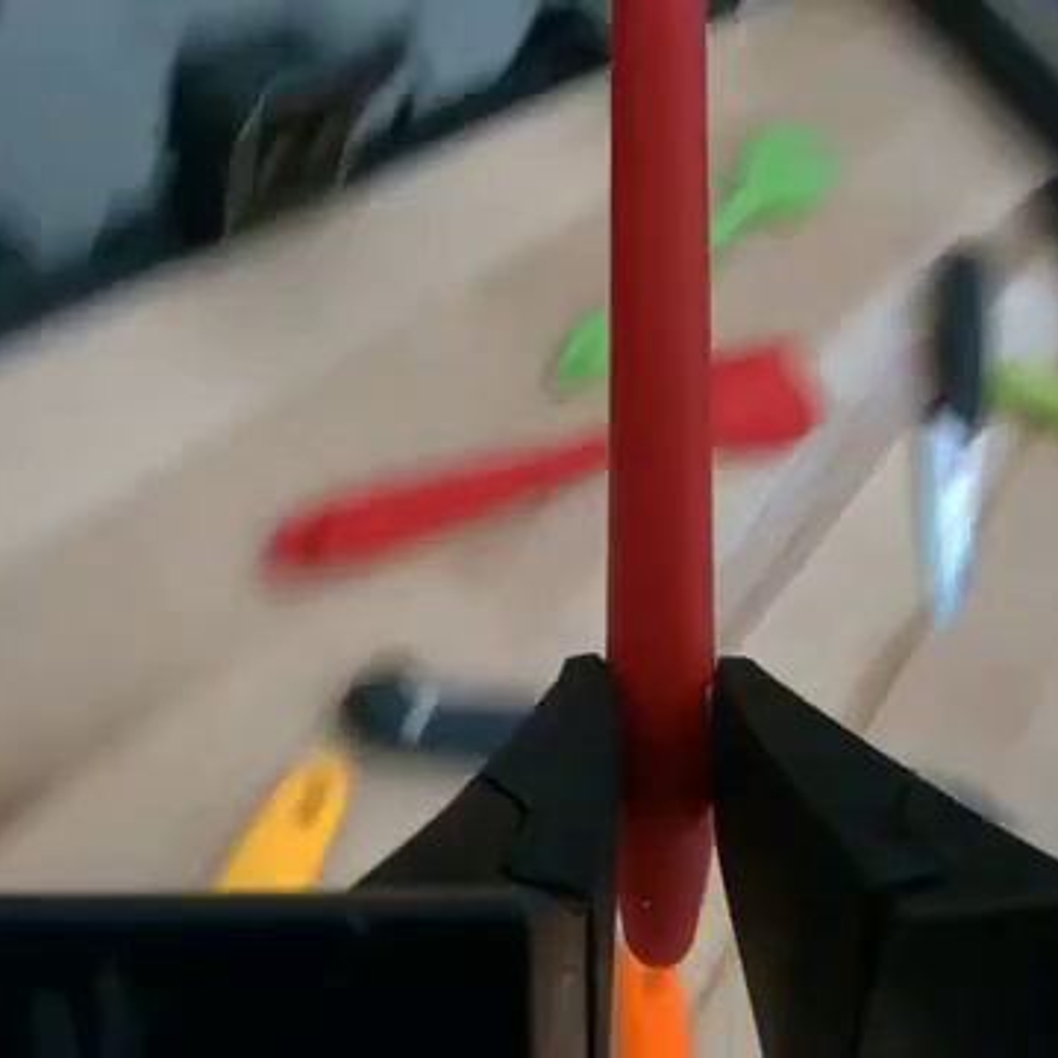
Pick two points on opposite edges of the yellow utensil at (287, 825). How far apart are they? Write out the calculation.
Actual size ≈ 1.6 cm
Endpoints: (263, 809), (323, 851)
Size in the image = √((323 - 263)² + (851 - 809)²) = 73 px
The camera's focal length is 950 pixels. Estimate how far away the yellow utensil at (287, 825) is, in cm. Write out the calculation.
Depth = focal length · actual size / size in the image = 950 · 1.6 / 73 = 20.8 cm
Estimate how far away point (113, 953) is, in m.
0.035
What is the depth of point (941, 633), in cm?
32.5
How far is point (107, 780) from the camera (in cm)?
19.9
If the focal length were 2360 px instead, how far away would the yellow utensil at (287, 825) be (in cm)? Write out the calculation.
Depth = focal length · actual size / size in the image = 2360 · 1.6 / 73 = 51.7 cm
